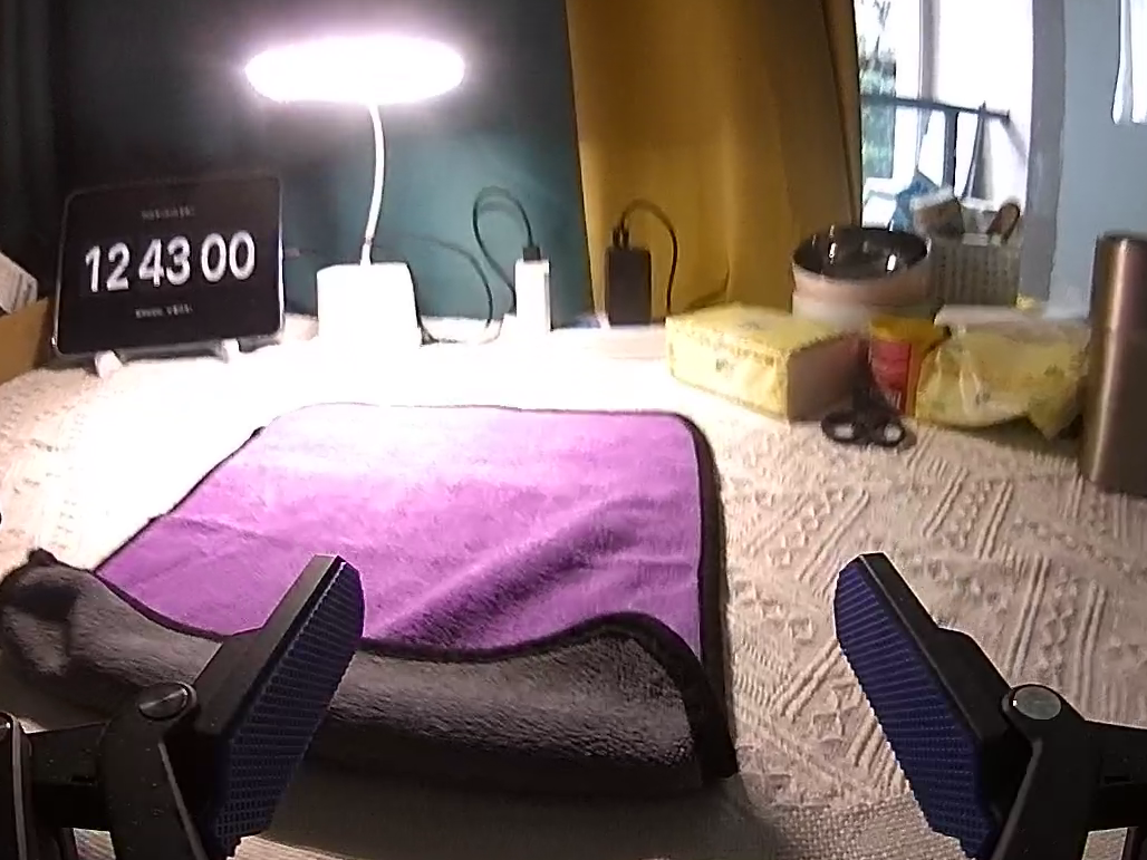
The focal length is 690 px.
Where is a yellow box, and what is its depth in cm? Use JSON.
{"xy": [789, 368], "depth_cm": 45.2}
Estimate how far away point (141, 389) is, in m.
0.501
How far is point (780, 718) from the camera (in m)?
0.210
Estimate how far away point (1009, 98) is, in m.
1.957
